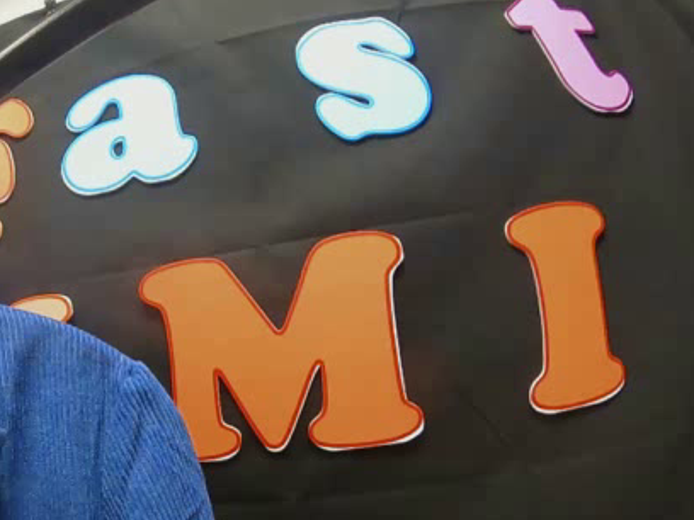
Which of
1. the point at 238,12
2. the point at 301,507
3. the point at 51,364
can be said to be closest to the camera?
the point at 51,364

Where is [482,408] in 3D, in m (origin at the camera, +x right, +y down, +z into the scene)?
(0.222, 0.230, 0.785)

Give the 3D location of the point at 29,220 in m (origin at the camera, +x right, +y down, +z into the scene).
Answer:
(-0.582, -0.095, 0.889)

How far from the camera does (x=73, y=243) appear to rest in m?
0.87

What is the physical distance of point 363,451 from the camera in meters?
0.78

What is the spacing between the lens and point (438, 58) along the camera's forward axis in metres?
0.93

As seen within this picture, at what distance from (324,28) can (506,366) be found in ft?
2.32

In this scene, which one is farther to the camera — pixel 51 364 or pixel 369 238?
pixel 369 238

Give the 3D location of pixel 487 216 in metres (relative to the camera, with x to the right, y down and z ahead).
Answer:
(0.232, -0.077, 0.854)

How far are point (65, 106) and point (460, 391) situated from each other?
926 mm

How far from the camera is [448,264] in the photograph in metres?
0.84

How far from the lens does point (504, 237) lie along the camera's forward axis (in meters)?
0.85

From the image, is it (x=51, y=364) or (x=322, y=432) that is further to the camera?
(x=322, y=432)

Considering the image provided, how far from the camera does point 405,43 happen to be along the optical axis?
938 mm

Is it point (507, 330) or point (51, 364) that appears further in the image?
point (507, 330)

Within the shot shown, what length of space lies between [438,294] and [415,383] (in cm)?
14.7

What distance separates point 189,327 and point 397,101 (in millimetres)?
555

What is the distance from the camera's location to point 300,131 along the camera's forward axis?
90.5cm

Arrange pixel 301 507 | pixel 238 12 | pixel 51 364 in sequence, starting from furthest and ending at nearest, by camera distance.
pixel 238 12
pixel 301 507
pixel 51 364

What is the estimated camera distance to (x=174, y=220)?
87.7 centimetres

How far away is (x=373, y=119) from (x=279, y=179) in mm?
201

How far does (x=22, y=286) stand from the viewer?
2.810ft

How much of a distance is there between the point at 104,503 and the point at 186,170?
0.76 m
